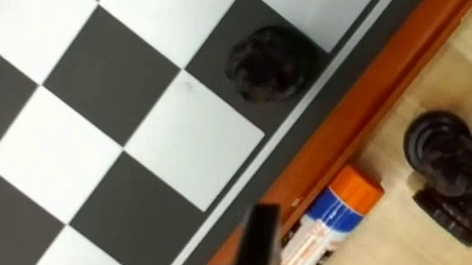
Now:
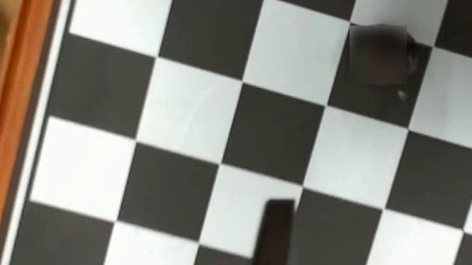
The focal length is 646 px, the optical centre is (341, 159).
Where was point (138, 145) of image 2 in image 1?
out of view
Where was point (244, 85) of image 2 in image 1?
out of view
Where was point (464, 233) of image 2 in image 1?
out of view
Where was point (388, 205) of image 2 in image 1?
out of view
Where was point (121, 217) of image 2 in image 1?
out of view
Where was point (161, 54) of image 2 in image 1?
out of view
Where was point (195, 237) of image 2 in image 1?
out of view
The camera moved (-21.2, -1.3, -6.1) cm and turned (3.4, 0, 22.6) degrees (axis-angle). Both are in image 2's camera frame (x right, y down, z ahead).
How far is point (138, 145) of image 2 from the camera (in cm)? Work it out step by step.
In image 1: out of view, so can't triangulate
Depth ≈ 29.8 cm
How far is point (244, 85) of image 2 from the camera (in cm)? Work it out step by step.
In image 1: out of view, so can't triangulate
Depth ≈ 29.6 cm
